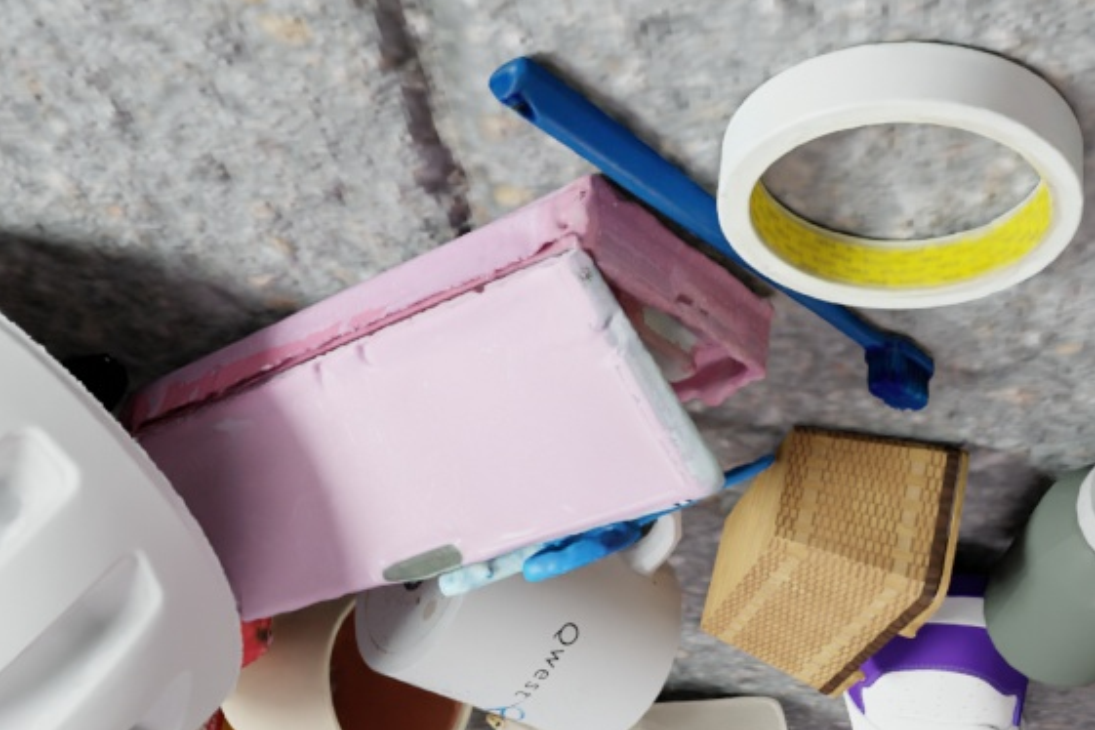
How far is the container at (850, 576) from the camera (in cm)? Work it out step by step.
Opposite edges: (885, 435), (824, 694)
Actual size parallel to the image plane ≈ 9.7 cm
Size in pixels = √((885 - 824)² + (694 - 435)²) = 266 px
Focal length ≈ 1790 px
Depth = focal length × actual size / size in pixels = 1790 × 9.7 / 266 = 65.3 cm
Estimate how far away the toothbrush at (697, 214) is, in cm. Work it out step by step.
Opposite edges: (495, 71), (929, 395)
Actual size parallel to the image plane ≈ 15.5 cm
Size in pixels = √((929 - 495)² + (395 - 71)²) = 542 px
Depth = focal length × actual size / size in pixels = 1790 × 15.5 / 542 = 51.2 cm
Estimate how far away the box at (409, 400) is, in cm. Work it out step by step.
Opposite edges: (218, 561), (767, 301)
Actual size parallel to the image plane ≈ 19.6 cm
Size in pixels = √((767 - 218)² + (561 - 301)²) = 607 px
Depth = focal length × actual size / size in pixels = 1790 × 19.6 / 607 = 57.8 cm
